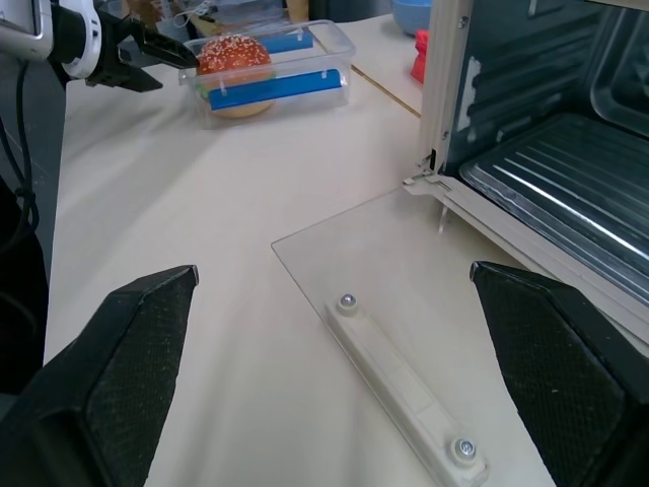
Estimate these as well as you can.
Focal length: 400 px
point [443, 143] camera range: 0.300 m
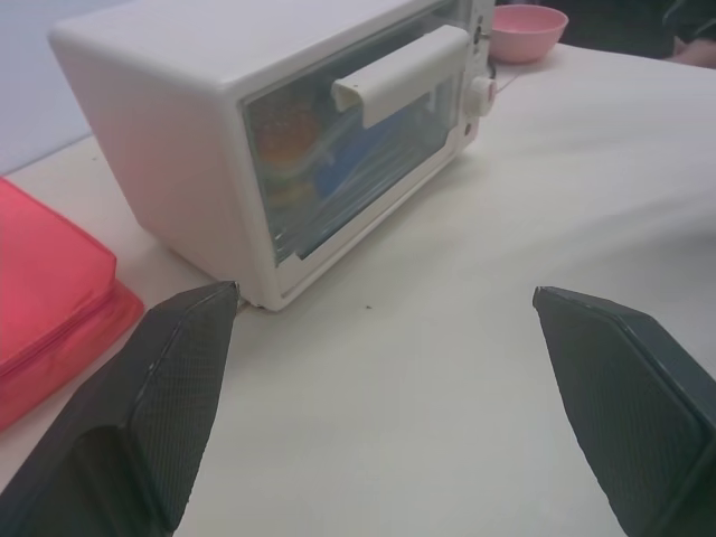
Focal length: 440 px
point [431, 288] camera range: 0.345 m
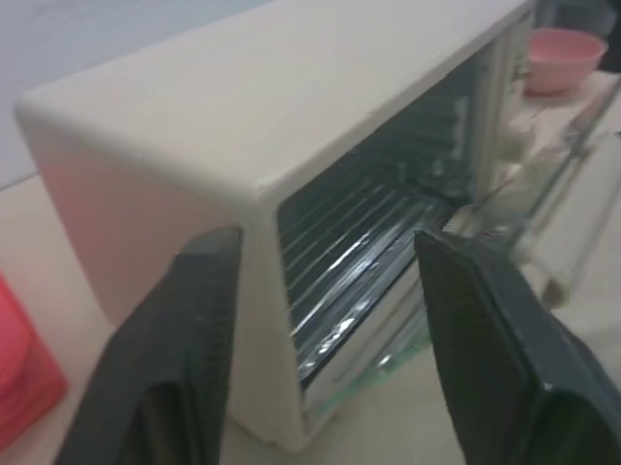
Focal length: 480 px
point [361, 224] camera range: 0.373 m
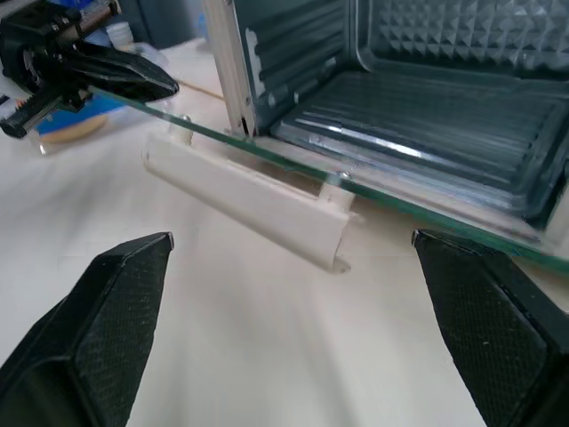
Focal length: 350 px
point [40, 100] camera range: 0.236 m
